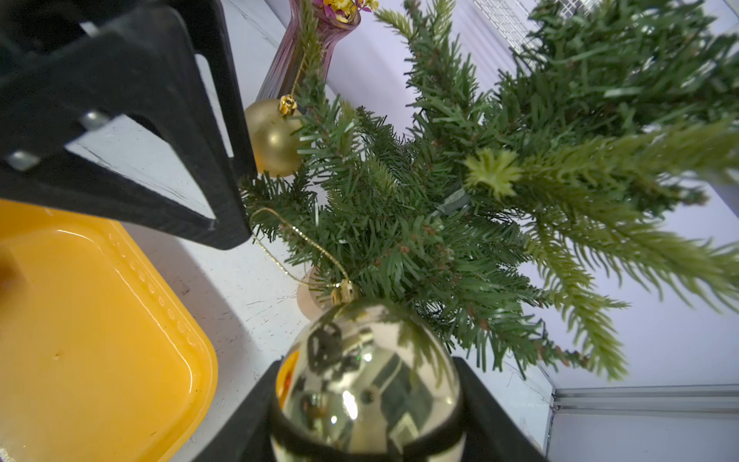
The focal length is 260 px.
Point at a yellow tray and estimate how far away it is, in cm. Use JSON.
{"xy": [109, 368], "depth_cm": 23.6}
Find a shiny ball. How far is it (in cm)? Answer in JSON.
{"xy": [368, 390], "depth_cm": 6.4}
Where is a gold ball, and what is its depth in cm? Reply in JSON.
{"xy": [275, 143], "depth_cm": 18.9}
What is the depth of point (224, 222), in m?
0.104
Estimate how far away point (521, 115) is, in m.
0.136
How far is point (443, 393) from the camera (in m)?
0.068
